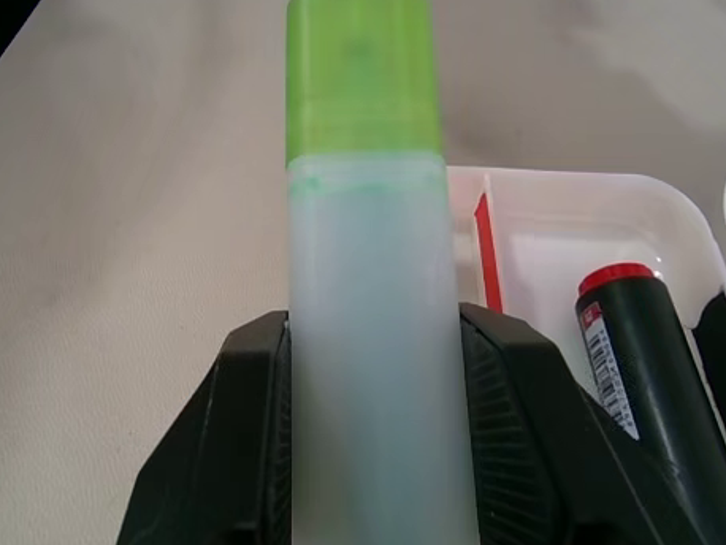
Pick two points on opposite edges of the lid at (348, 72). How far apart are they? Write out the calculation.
Real size ≈ 2.4 cm
Edges: (287, 76), (434, 67)
Size in pixels = √((434 − 287)² + (76 − 67)²) = 147 px
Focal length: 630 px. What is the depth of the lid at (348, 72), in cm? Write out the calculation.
Depth = focal length × real size ÷ size in pixels = 630 × 2.4 ÷ 147 = 10.3 cm
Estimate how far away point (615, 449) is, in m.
0.063
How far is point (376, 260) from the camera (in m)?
0.088
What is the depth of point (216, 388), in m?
0.071
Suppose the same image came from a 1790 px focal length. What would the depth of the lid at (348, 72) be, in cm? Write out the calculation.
Depth = focal length × real size ÷ size in pixels = 1790 × 2.4 ÷ 147 = 29.2 cm
